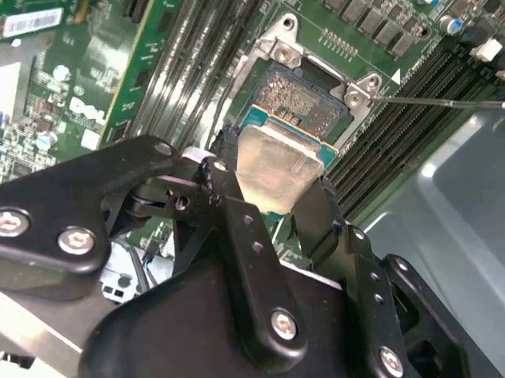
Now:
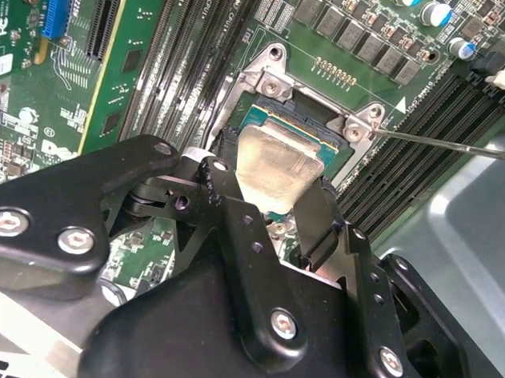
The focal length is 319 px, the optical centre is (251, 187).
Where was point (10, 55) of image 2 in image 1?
[60, 9]
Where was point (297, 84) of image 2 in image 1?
[306, 52]
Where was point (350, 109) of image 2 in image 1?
[351, 79]
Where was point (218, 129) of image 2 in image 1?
[233, 93]
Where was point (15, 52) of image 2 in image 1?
[64, 7]
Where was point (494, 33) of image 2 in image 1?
[478, 13]
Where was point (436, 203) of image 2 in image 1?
[425, 170]
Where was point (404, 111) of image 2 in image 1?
[399, 82]
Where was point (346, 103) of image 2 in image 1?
[348, 72]
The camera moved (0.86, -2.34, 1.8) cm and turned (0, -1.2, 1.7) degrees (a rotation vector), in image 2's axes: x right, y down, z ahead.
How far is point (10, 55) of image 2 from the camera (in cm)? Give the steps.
Match in image 1: (60, 9)
Lens distortion: small
With the camera's turn undone = (60, 9) rotated by (0, 1.2, -1.7) degrees = (64, 17)
Shift in x = 64 - 10 = 54 px
Pixels from centre = 64 - 251 = -187 px
Depth = (focal length * move right - pixels from centre * move ahead) / shift = (319 * 0.86 - (-187) * 1.8) / 54 = (274.34 - (-336.6)) / 54 = 610.94 / 54 = 11.3 cm
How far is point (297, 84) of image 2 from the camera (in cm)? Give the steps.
Match in image 1: (306, 52)
Lens distortion: small
With the camera's turn undone = (306, 52) rotated by (0, 1.2, -1.7) degrees = (309, 50)
Shift in y = 50 - 84 = -34 px
Pixels from centre = 50 - 187 = -137 px
Depth = (focal length * move down - pixels from centre * move ahead) / shift = (319 * (-2.34) - (-137) * 1.8) / (-34) = (-746.46 - (-246.6)) / (-34) = -499.86 / (-34) = 14.7 cm
